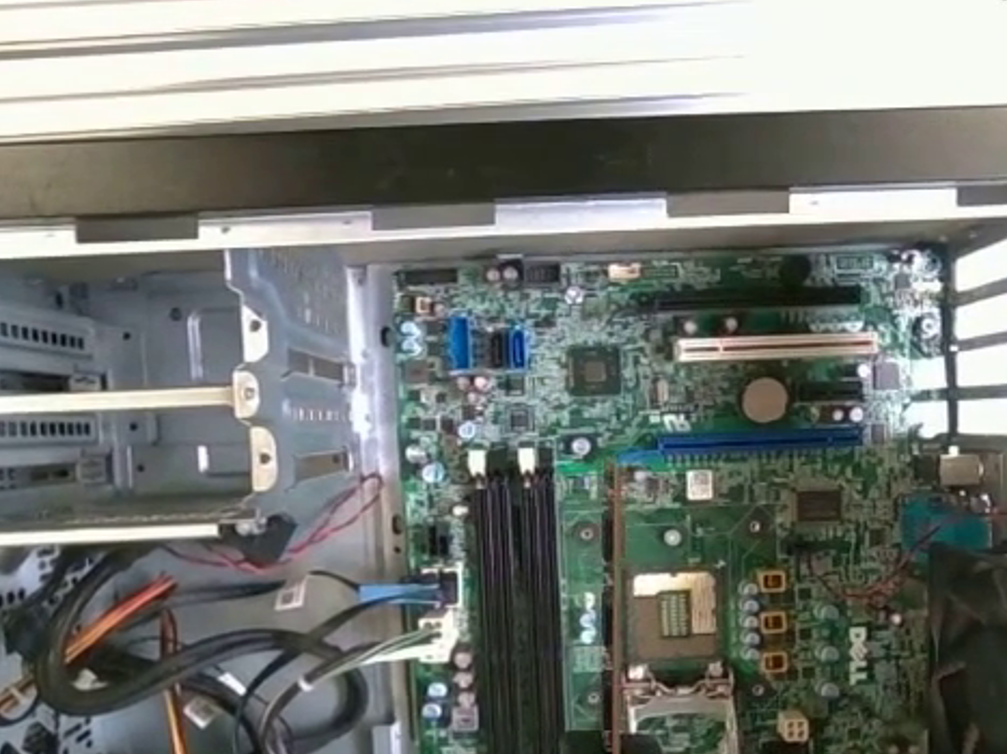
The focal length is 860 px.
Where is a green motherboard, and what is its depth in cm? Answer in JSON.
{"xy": [660, 483], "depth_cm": 37.8}
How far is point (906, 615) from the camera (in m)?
0.386
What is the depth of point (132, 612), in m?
0.338
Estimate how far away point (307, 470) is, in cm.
28.9
